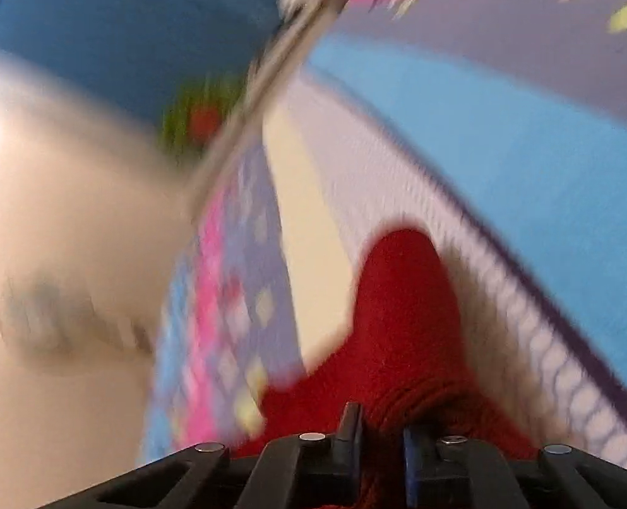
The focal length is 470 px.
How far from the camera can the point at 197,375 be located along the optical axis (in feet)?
2.449

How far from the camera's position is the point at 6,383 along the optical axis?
161.1 centimetres

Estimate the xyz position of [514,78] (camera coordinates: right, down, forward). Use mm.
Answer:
(152, -143, 331)

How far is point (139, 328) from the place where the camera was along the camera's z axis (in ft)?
6.795

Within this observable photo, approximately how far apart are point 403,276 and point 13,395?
1947 mm

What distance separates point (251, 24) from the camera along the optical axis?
2171mm

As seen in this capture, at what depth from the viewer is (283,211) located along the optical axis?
0.711 meters

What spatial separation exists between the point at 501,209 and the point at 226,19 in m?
2.274

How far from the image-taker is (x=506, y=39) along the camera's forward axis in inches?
14.81

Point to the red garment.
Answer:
[408,312]

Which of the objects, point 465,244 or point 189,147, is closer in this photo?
point 465,244

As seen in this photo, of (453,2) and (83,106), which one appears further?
(83,106)

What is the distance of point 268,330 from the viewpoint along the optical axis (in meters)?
0.539

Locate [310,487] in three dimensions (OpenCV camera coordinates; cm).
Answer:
(-0.2, 4.6, 8.7)

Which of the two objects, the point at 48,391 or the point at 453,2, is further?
the point at 48,391

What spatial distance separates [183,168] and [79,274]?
688 mm

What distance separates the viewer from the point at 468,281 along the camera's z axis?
0.885ft

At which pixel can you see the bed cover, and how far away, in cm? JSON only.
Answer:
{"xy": [610, 186], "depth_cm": 20.3}

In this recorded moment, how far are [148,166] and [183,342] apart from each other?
1.344m
